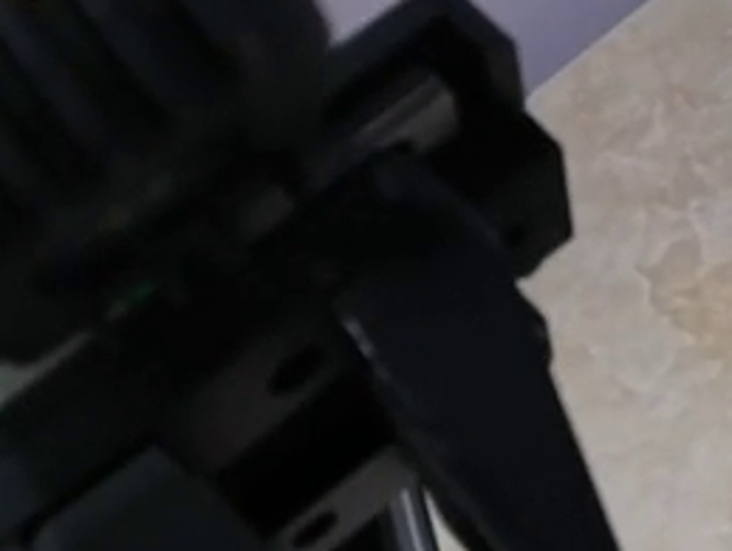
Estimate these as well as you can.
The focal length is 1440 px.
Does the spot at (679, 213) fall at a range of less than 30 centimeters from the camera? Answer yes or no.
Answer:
no
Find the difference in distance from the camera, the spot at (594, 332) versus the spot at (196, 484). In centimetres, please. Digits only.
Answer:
41.1
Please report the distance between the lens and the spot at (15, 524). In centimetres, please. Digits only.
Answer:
15.4
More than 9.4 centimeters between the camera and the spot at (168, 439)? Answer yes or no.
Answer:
yes
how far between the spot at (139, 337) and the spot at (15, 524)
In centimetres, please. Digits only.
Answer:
2.5
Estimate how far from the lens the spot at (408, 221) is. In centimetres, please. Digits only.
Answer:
16.1
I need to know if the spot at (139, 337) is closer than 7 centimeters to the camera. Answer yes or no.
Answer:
no
